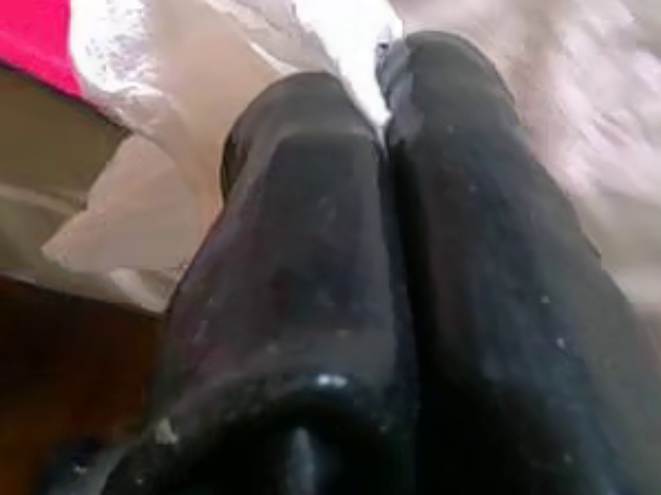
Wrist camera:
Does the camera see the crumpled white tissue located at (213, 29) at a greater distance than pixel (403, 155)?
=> Yes
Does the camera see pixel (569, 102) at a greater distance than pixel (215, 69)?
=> Yes
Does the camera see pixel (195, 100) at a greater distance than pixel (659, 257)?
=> No
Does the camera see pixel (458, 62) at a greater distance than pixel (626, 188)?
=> No
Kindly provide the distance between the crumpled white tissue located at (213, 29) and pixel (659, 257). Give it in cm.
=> 18.9 cm
